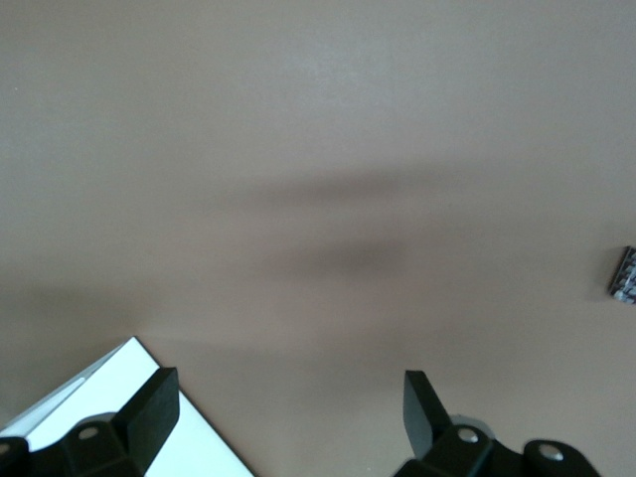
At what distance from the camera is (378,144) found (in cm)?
42.9

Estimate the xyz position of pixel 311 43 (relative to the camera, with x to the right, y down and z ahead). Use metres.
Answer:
(-0.009, -0.208, 0.403)

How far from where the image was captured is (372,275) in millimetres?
476

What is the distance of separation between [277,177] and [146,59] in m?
0.193

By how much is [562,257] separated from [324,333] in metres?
0.303

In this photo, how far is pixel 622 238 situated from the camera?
436 millimetres

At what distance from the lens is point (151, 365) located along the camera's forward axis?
52.9 centimetres

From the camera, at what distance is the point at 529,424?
1.711 ft

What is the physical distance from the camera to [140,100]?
1.433 ft

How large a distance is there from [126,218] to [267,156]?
199 mm

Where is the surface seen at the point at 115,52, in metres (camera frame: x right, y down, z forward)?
(-0.228, -0.209, 0.423)

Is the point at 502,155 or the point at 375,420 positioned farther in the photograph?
the point at 375,420

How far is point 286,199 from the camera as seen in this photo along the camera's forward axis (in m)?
0.456

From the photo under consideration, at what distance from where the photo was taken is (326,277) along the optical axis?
18.97 inches

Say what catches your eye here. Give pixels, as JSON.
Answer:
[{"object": "small black block", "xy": [624, 273]}]

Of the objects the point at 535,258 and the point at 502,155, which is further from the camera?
the point at 535,258

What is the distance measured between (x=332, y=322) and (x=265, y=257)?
0.396ft

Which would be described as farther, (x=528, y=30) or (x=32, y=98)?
(x=32, y=98)
